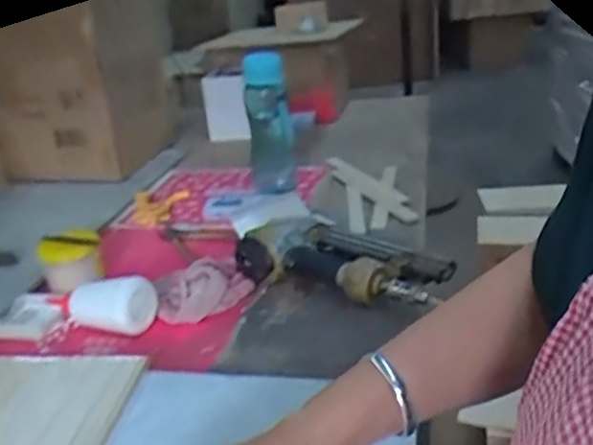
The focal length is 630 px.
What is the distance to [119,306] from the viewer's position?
70.4 cm

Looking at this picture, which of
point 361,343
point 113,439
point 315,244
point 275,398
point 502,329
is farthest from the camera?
point 315,244

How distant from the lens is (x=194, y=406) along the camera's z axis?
1.900 feet

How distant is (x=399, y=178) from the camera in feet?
3.685

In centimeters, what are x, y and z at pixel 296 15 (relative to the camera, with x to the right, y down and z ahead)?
(0.0, -50.6, 154.9)

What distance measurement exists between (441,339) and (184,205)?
745mm

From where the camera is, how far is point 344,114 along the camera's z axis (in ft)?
5.863

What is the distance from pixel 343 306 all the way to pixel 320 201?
36.2 cm

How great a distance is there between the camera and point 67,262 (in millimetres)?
840

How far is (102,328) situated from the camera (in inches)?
29.16

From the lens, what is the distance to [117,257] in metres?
1.002

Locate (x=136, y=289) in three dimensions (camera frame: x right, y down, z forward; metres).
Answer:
(-0.183, 0.076, 0.724)

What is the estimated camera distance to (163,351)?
0.705 metres

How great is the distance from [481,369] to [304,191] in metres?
0.716

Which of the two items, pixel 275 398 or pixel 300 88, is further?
pixel 300 88

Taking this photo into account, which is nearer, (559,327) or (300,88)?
(559,327)

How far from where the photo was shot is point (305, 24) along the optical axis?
59.96 inches

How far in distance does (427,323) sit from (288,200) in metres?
0.637

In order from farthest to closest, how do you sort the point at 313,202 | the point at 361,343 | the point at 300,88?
1. the point at 300,88
2. the point at 313,202
3. the point at 361,343

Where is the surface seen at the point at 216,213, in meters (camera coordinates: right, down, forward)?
(-0.131, -0.015, 1.039)

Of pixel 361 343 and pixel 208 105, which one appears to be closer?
pixel 361 343

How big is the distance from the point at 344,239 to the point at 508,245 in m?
0.276

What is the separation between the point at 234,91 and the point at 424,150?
543mm
